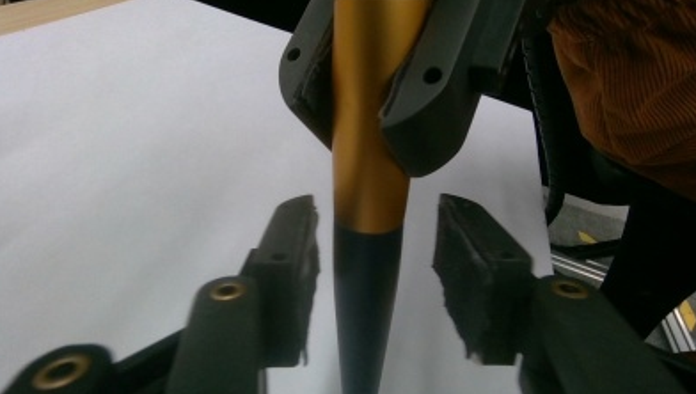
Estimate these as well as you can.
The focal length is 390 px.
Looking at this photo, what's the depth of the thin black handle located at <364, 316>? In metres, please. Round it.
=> 0.11 metres.
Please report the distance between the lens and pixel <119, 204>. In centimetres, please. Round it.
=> 23 centimetres.
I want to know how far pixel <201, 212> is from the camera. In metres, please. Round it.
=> 0.24 metres.
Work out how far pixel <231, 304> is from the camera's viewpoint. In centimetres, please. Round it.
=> 7 centimetres.
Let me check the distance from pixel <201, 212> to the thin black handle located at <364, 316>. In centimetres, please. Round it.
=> 16 centimetres.
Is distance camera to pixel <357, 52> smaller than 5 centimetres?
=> No.
